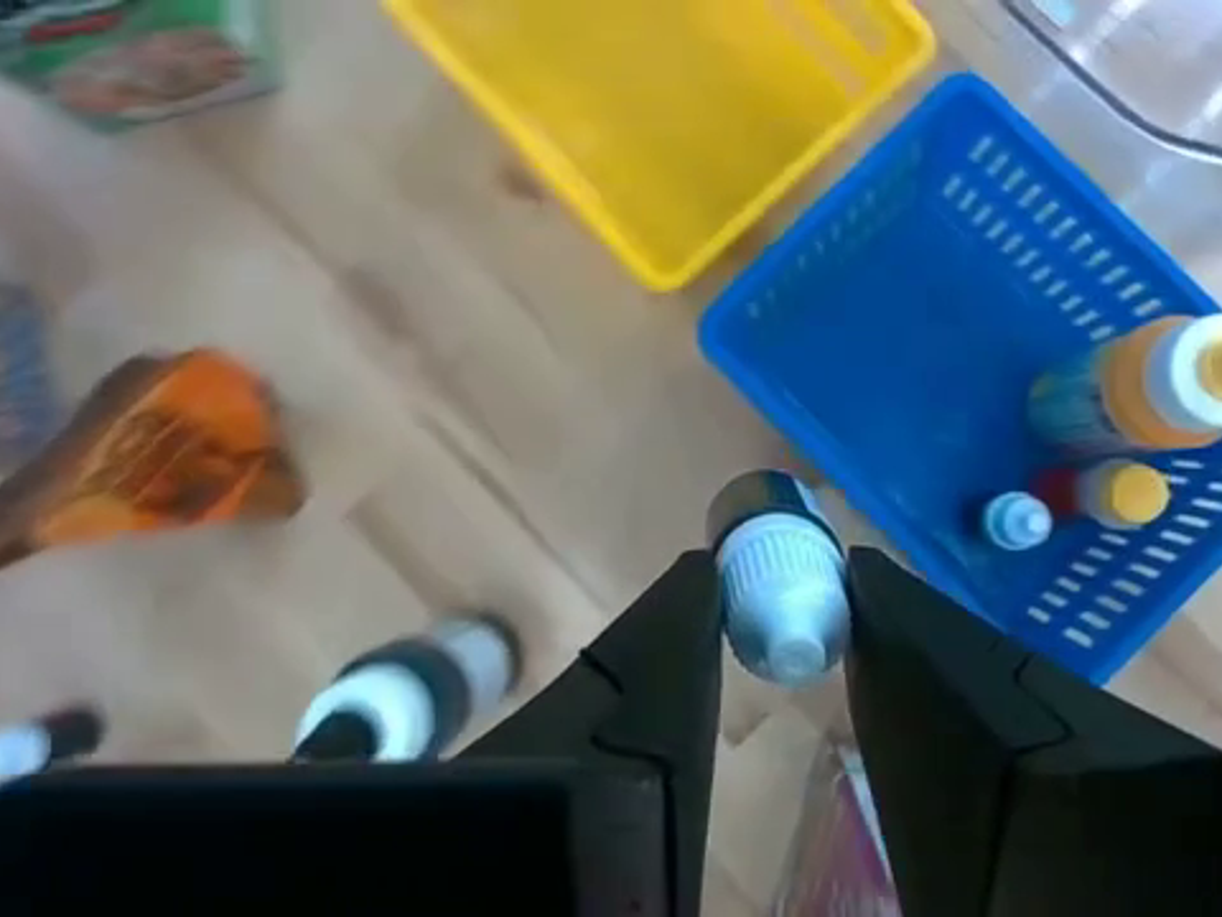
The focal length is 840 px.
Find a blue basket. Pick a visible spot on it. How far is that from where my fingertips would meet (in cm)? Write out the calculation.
Where the fingertips would meet: at (797, 596), depth ~ 10.9 cm
Blue basket: at (963, 268), depth ~ 29.1 cm
Forward = object depth - fingertip depth = 29.1 - 10.9 = 18.2 cm
Right of the fingertips ~ 7.6 cm
Down from the fingertips ~ -8.3 cm
Total distance = sqrt(forward**2 + right**2 + down**2) = sqrt(18.2**2 + 7.6**2 + (-8.3)**2) = 21.4 cm
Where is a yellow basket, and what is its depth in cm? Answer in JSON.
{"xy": [675, 103], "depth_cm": 29.7}
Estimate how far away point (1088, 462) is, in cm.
25.9
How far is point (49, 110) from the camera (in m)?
0.303
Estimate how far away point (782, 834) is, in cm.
28.5
